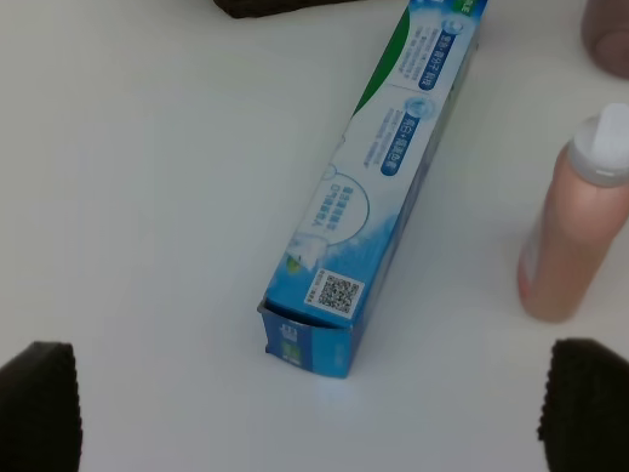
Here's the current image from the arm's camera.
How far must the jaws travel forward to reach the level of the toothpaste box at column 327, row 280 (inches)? Around 6.8 in forward.
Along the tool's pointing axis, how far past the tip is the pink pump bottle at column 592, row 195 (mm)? Something like 164 mm.
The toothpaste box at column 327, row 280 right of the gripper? yes
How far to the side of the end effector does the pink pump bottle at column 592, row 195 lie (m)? From here, 0.115 m to the right.
